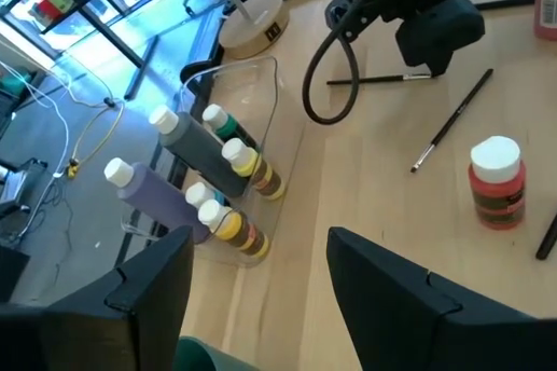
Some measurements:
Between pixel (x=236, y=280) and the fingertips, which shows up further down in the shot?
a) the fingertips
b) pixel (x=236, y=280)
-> b
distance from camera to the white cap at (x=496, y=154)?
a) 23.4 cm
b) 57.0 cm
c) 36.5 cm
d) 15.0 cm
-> a
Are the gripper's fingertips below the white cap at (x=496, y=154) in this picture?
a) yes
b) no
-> a
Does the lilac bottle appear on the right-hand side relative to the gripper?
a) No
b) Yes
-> a
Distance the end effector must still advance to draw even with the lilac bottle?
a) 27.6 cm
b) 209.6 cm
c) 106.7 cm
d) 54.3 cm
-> a
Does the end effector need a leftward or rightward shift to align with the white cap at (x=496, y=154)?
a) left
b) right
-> b
